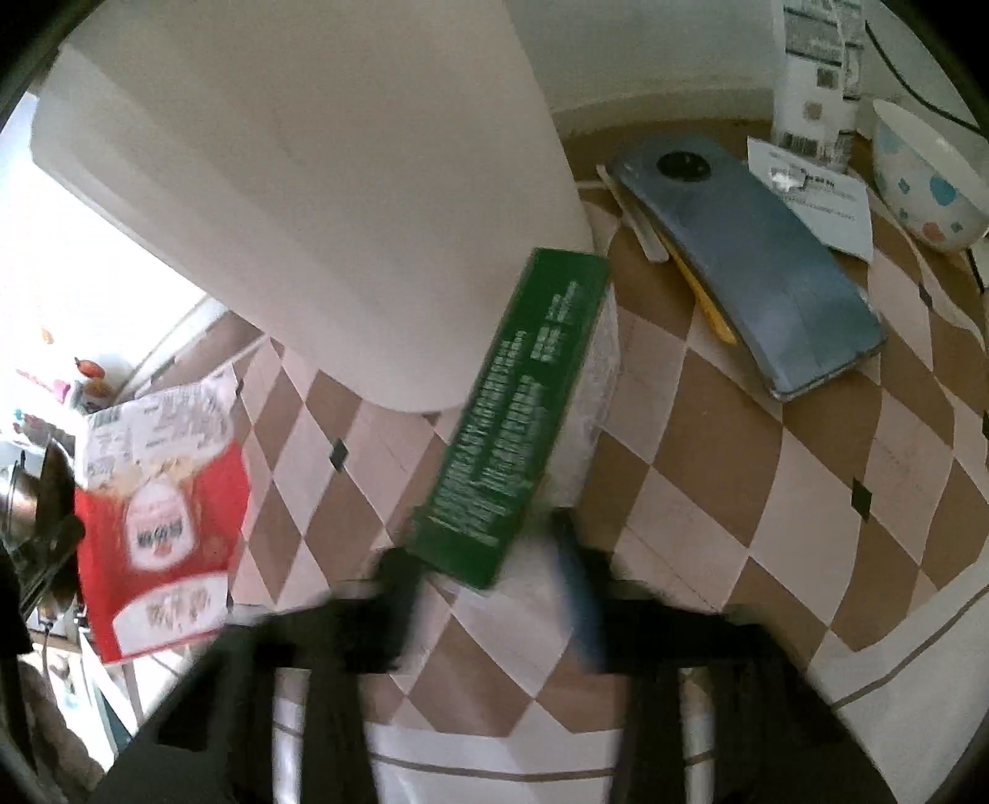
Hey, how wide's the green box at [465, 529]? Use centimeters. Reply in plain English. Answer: In reality, the green box at [465, 529] is 2.3 centimeters wide.
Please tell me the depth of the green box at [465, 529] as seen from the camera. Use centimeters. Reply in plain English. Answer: The depth of the green box at [465, 529] is 8.3 centimeters.
